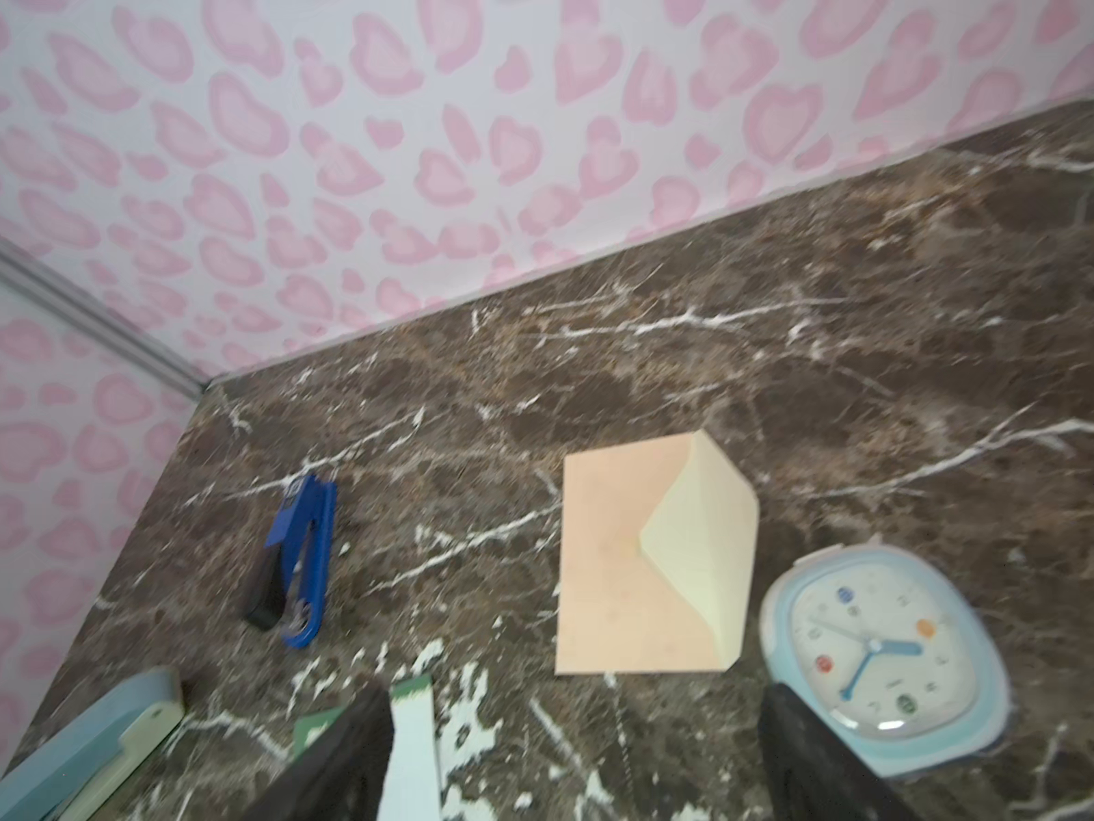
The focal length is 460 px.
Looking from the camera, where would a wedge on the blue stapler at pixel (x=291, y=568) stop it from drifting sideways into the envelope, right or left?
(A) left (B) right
(B)
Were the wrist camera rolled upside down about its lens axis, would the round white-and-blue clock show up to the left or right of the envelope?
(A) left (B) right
(A)
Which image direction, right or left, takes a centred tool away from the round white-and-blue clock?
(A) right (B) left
(B)
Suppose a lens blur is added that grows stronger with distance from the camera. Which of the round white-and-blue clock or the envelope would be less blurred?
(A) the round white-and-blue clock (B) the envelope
(A)
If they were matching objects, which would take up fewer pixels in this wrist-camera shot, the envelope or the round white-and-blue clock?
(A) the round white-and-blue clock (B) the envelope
(B)
